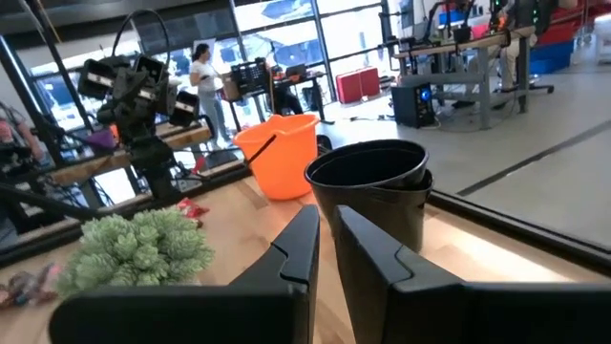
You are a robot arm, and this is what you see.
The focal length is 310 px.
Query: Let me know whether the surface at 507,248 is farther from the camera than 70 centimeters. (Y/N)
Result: N.
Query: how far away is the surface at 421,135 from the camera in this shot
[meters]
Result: 3.076
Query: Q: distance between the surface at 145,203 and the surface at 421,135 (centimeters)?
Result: 284.9
